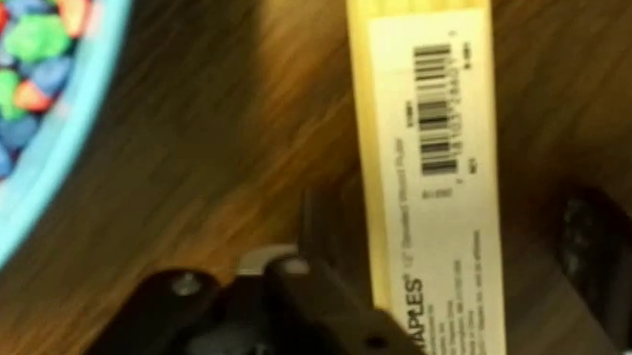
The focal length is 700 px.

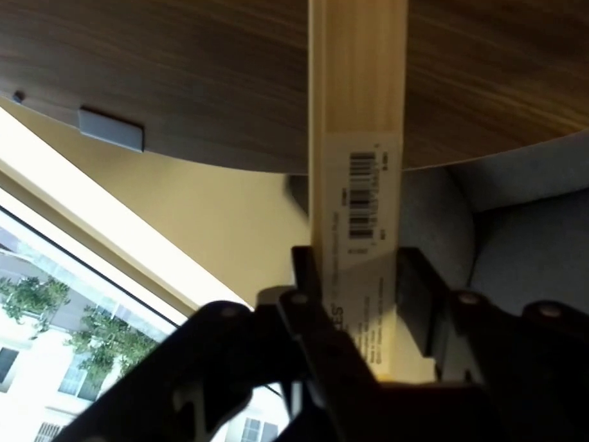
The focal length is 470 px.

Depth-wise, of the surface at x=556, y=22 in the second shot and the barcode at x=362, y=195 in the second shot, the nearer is the barcode at x=362, y=195 in the second shot.
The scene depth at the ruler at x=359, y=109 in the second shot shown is 0.150 metres.
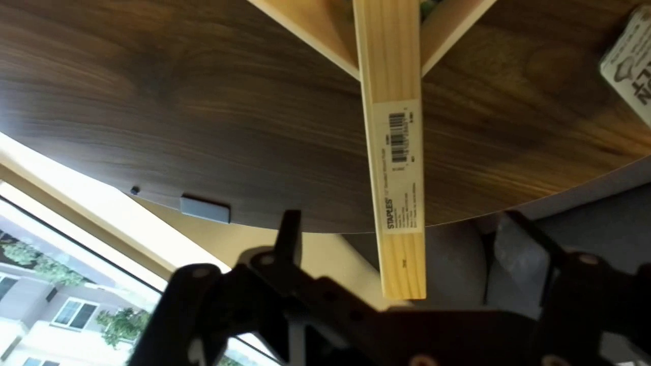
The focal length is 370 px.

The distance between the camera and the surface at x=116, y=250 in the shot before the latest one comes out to 0.907 metres.
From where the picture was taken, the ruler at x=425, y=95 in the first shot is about 0.155 metres away.
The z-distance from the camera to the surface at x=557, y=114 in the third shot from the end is 0.162 metres.
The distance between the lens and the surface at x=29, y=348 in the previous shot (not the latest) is 4.289 metres.
